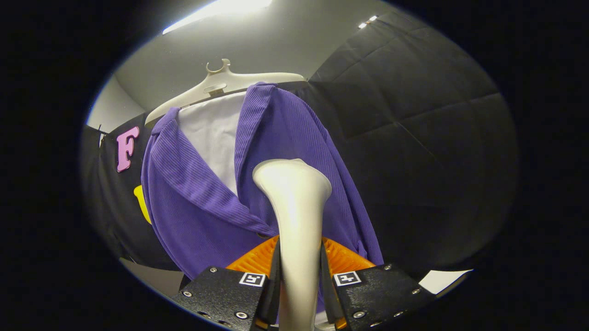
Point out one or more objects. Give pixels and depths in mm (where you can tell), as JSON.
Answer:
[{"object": "cream hanger", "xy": [221, 84]}, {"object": "bright strip light", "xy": [216, 11]}, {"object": "cream garment steamer", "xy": [294, 202], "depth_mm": 127}, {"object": "purple ribbed cardigan", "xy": [193, 206], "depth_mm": 167}, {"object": "white shirt", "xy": [211, 133], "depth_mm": 211}]

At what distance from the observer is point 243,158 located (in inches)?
7.75

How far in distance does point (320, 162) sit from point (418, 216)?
1.898 ft

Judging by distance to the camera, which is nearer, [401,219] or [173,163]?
[173,163]

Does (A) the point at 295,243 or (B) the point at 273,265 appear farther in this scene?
(A) the point at 295,243

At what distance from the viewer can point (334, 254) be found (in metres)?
0.101

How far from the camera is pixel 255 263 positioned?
8.7 cm

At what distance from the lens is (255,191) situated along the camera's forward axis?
0.202m

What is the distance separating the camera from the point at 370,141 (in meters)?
0.638

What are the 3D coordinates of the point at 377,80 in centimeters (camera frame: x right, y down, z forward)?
(35.1, -46.8, 48.7)

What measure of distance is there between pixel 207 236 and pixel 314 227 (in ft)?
0.522

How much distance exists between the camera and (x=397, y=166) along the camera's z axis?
0.530 m

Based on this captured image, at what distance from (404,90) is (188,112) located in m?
0.683

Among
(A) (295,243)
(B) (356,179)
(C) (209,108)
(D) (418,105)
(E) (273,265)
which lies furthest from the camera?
(B) (356,179)

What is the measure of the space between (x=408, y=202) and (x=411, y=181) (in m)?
0.108

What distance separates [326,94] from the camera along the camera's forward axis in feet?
2.799

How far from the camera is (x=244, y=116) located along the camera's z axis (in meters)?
0.206

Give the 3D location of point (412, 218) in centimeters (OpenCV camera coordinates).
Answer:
(49.2, 23.5, 48.8)
